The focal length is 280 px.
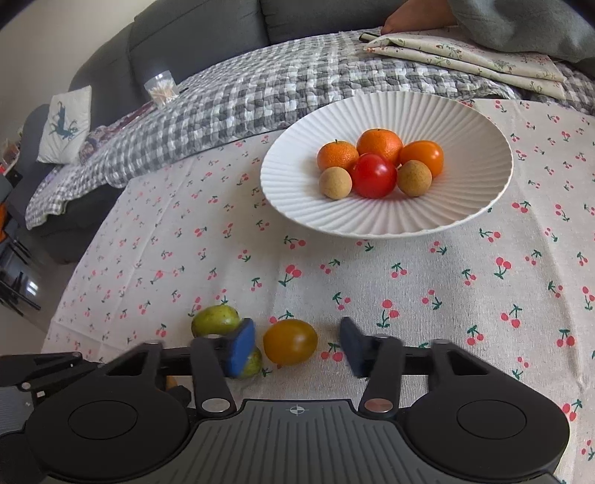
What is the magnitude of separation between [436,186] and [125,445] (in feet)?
0.760

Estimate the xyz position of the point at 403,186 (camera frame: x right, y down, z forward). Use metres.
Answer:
(0.078, -0.053, 0.193)

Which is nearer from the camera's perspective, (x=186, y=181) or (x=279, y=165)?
(x=279, y=165)

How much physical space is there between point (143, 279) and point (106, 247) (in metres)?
0.148

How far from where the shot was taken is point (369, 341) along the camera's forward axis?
0.093 m

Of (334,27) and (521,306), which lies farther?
(334,27)

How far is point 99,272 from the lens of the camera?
31.3cm

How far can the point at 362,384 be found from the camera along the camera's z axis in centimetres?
14.3

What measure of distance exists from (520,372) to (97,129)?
128.0 cm

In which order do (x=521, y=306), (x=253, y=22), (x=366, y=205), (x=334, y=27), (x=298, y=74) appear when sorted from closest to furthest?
(x=521, y=306)
(x=366, y=205)
(x=298, y=74)
(x=334, y=27)
(x=253, y=22)

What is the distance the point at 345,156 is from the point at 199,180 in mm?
225

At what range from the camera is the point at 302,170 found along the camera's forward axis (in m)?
0.241

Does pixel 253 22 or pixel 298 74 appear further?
pixel 253 22

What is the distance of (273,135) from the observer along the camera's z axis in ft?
1.136

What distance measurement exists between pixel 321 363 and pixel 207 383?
4.17 inches

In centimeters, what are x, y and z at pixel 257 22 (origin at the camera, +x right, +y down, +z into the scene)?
(-13.0, -74.2, 63.7)

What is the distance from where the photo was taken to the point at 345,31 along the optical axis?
56.3 cm

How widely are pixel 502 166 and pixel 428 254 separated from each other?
0.292 ft

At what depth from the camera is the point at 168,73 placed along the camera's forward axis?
50.9 cm

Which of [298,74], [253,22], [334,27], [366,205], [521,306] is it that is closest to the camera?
[521,306]

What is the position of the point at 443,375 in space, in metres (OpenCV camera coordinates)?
(0.040, 0.032, 0.064)

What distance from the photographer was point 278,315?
0.190m

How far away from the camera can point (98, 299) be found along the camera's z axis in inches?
10.99
